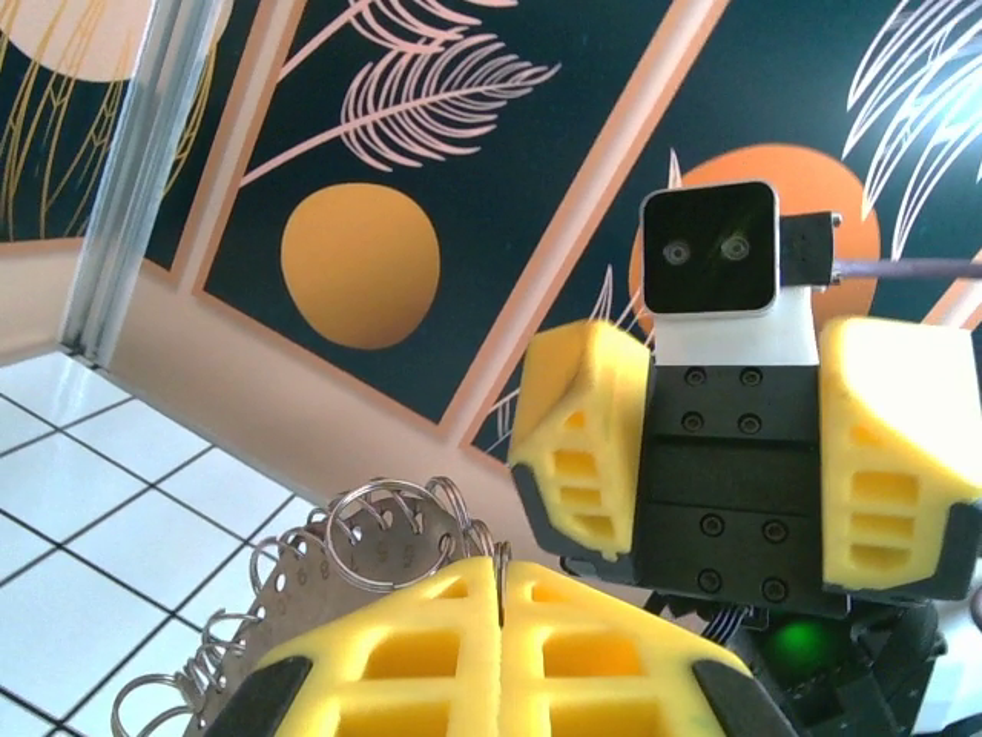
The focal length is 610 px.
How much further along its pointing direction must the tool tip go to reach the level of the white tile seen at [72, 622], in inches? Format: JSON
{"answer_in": 8.7}

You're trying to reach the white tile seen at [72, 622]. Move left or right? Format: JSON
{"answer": "left"}

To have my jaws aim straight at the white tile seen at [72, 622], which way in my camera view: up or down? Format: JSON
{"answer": "down"}

